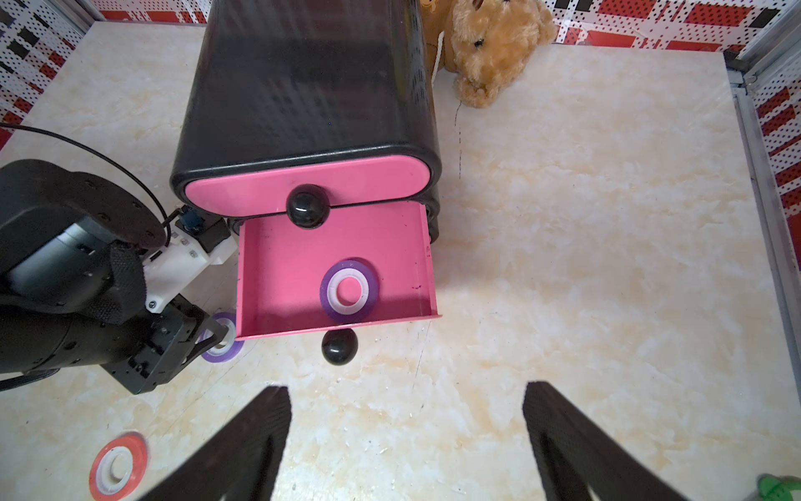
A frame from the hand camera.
Left or right: where is the bottom drawer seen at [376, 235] relative to the jaws?

left

For alignment with the smaller knob seen at [307, 201], how should the TCP move sideways and vertically in the tool frame?

left: 6.7 centimetres; up: 2.8 centimetres

Determine the axial distance between the fingertips and the smaller knob seen at [307, 201].

12.2 centimetres

Quick check: fingertips to the bottom drawer, along the approach axis, how far?

18.9 centimetres

